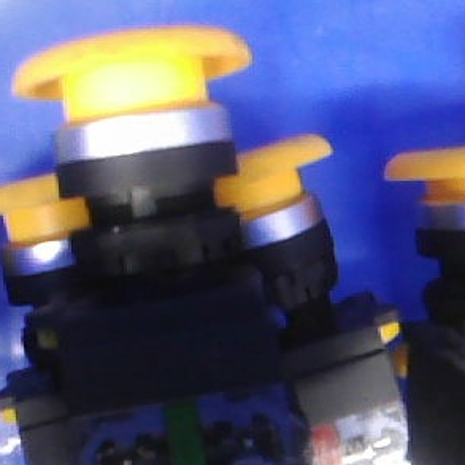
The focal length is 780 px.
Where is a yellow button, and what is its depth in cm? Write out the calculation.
Location: (143, 69)
Opposite edges: (13, 88), (249, 56)
Size in the image = √((249 − 13)² + (88 − 56)²) = 238 px
Actual size ≈ 3.8 cm
Depth = focal length × actual size ÷ size in the image = 780 × 3.8 ÷ 238 = 12.5 cm
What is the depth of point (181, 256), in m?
0.12
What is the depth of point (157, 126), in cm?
11.7
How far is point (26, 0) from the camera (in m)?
0.18
